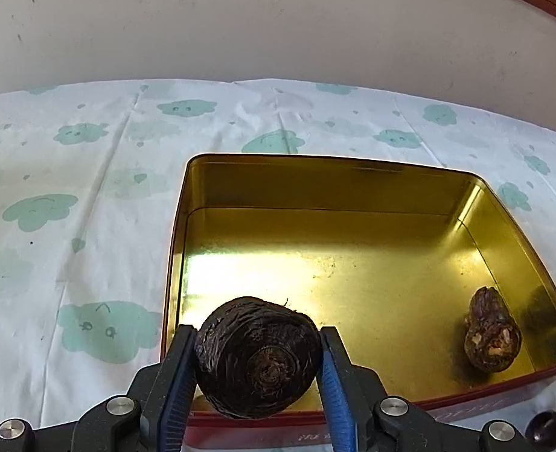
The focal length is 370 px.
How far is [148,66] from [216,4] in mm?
155

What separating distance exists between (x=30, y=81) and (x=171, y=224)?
20.87 inches

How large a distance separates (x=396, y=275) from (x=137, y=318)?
6.97 inches

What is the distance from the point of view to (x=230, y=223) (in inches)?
10.70

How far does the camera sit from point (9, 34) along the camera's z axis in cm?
46.6

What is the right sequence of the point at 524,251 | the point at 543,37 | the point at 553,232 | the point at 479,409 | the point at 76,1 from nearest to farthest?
the point at 479,409 → the point at 524,251 → the point at 553,232 → the point at 76,1 → the point at 543,37

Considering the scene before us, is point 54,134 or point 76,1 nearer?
point 54,134

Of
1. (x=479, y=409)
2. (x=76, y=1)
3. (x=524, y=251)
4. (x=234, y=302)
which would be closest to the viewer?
(x=234, y=302)

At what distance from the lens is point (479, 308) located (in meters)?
0.212

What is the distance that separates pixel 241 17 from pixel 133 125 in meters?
0.293

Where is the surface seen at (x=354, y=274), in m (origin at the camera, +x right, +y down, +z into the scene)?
(0.053, 0.033, 0.251)

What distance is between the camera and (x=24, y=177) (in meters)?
0.289

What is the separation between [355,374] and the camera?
91 mm

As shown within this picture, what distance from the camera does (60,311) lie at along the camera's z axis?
0.648 ft

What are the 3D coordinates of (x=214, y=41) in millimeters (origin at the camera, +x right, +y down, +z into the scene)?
(-101, -303, 547)

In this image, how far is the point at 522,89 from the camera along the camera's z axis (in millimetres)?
633

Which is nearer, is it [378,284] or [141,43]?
[378,284]

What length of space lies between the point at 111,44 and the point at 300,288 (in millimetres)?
535

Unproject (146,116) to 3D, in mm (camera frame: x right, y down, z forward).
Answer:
(-146, -124, 384)

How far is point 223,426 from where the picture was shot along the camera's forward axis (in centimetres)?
12.7

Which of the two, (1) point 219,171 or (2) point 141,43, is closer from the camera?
(1) point 219,171

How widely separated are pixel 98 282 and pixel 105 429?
17.5 cm

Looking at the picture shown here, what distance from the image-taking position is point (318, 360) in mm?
108
